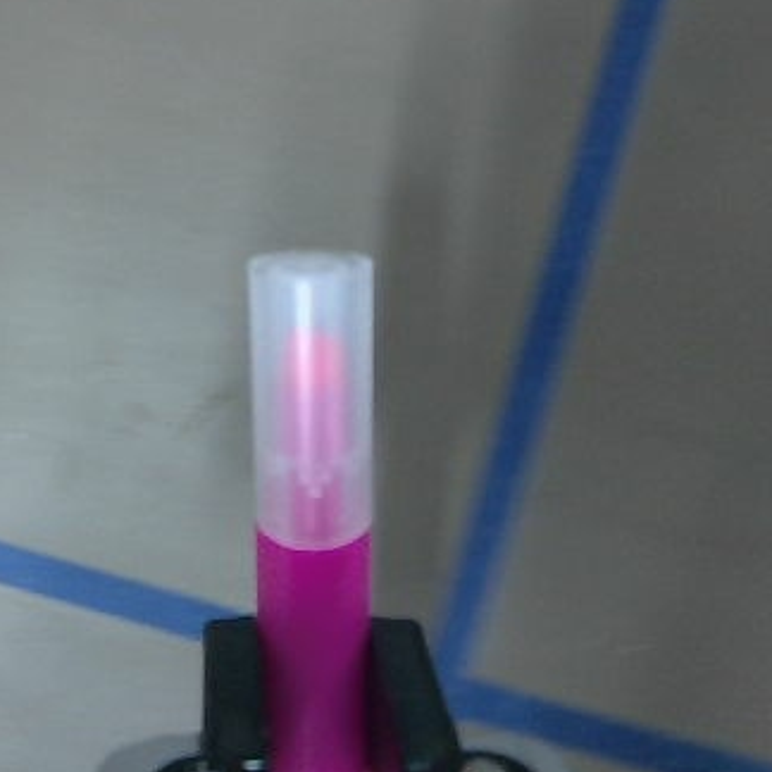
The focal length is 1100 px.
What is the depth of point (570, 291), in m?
0.25
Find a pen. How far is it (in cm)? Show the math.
Position in the image: (310, 299)
Opposite edges: (258, 556), (368, 556)
Size in the image = 368 − 258 = 110 px
Physical size ≈ 1.5 cm
Distance = focal length × physical size / size in the image = 1100 × 1.5 / 110 = 15.0 cm
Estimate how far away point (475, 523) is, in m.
0.26
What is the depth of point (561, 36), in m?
0.25
